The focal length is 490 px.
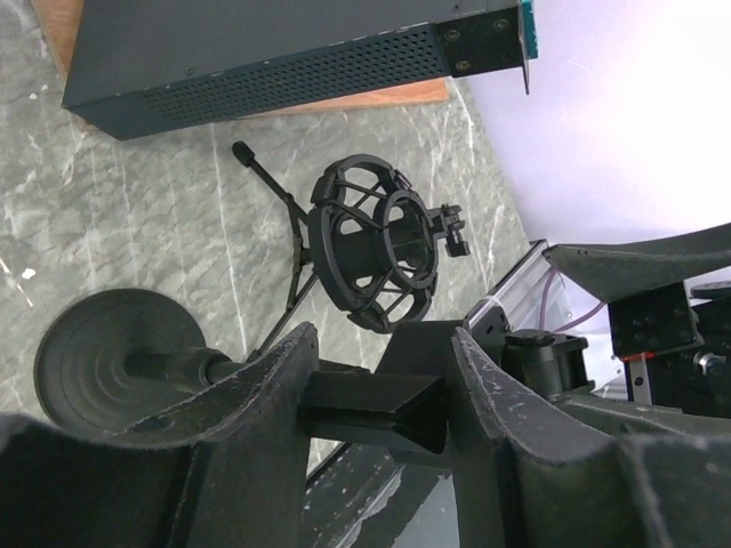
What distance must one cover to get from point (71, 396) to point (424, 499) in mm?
363

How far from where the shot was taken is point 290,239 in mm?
470

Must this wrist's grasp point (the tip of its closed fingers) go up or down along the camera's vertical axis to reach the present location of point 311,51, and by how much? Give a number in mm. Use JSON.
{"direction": "up", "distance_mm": 133}

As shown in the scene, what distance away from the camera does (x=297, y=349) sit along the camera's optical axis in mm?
120

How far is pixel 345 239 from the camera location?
0.237 m

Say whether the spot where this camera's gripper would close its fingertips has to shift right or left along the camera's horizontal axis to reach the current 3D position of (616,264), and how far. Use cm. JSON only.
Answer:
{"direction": "right", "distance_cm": 14.0}

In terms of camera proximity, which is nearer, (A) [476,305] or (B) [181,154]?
(B) [181,154]

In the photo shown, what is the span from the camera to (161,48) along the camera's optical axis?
302 mm

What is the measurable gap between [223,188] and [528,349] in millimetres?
333

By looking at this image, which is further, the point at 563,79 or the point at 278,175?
the point at 563,79

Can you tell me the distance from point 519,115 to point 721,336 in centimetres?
51.9

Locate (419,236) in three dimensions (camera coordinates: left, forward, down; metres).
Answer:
(-0.030, 0.267, -0.020)

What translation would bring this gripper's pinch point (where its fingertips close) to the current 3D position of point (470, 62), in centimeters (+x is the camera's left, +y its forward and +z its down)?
(-4.9, 10.5, -12.9)

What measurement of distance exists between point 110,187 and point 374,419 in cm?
33.2

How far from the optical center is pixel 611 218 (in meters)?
0.688

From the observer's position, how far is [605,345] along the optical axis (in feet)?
1.671

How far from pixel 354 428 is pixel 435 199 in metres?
0.523

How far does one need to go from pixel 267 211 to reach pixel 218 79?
182 millimetres

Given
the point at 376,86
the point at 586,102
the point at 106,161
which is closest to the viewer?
the point at 376,86

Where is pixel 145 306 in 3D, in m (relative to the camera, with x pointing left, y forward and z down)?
(0.159, 0.369, 0.024)

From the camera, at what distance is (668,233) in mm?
644

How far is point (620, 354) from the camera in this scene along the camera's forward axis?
0.298m

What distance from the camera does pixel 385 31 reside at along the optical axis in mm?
240

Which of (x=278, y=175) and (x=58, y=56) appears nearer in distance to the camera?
(x=58, y=56)

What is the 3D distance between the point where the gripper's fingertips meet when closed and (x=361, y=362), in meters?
0.363

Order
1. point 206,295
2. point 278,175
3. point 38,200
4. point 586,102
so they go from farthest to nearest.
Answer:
point 586,102 > point 278,175 > point 206,295 > point 38,200

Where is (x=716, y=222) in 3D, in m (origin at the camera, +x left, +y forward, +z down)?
(-0.453, 0.599, -0.067)
